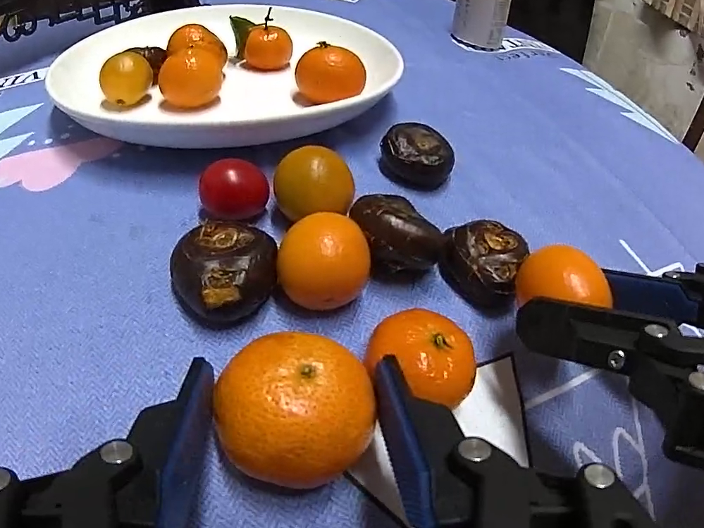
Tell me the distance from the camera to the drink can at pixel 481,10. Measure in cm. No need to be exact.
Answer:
Roughly 40cm.
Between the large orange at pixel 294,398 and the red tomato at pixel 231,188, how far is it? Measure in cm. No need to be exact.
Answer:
They're about 11cm apart.
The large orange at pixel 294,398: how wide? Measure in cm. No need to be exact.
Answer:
roughly 4cm
